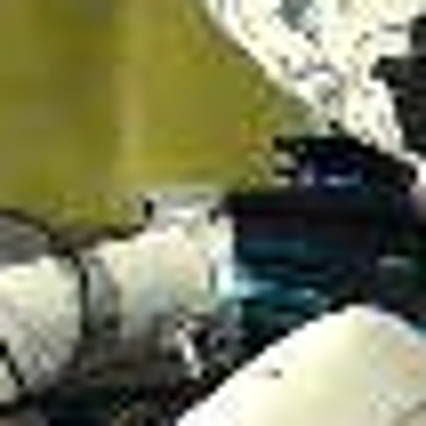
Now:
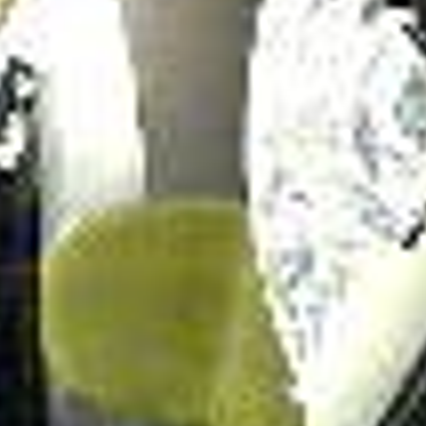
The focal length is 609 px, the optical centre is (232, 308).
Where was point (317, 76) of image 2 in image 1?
out of view
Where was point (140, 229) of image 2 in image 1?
out of view
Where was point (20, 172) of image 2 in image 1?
out of view
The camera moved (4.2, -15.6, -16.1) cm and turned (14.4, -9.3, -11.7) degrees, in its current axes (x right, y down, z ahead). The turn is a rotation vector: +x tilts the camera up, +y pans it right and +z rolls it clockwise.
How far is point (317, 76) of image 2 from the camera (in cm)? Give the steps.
Same point in image 1: out of view, so can't triangulate
Depth ≈ 63.5 cm
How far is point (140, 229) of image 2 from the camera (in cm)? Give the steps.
Same point in image 1: out of view, so can't triangulate
Depth ≈ 119.7 cm
